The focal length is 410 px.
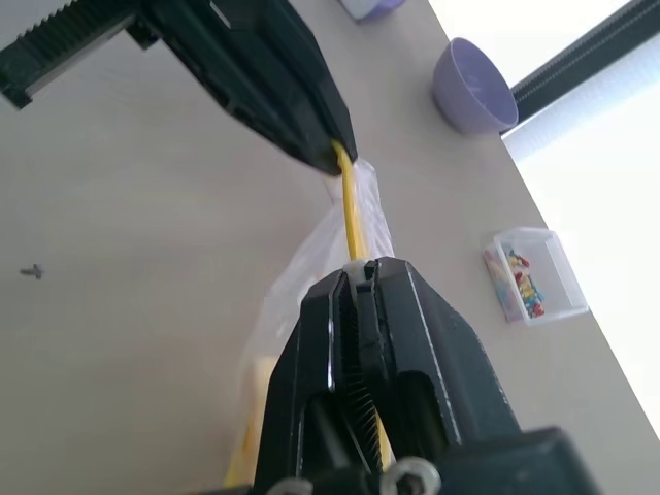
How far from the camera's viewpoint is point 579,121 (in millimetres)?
723

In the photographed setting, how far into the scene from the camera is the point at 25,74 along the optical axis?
4.44 inches

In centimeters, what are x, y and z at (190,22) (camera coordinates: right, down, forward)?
(-3.5, -5.9, 10.6)

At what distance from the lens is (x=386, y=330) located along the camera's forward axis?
0.068 metres

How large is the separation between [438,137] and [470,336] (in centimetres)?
50.1

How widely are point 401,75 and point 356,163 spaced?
1.468ft

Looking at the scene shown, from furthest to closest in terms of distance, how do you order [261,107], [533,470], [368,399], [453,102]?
1. [453,102]
2. [261,107]
3. [368,399]
4. [533,470]

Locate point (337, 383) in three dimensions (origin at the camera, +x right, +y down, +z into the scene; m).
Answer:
(0.002, 0.021, 0.064)

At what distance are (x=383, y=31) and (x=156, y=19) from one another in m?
0.493

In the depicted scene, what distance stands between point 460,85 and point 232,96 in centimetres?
46.3

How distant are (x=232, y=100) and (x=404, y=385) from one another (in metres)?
0.089

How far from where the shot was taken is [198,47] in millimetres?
108

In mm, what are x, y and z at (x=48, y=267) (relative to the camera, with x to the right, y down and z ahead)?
(-126, 10, 185)

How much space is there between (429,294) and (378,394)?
20 millimetres

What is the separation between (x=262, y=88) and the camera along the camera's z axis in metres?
0.110

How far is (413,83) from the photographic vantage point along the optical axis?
537 mm

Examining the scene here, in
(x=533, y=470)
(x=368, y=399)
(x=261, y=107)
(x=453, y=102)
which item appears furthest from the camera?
(x=453, y=102)

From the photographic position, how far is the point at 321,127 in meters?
0.119

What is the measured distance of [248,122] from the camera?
0.120m

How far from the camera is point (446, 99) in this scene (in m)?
0.524

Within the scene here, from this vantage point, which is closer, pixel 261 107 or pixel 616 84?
pixel 261 107

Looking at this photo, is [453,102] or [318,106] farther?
[453,102]

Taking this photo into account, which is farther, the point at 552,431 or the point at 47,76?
the point at 47,76
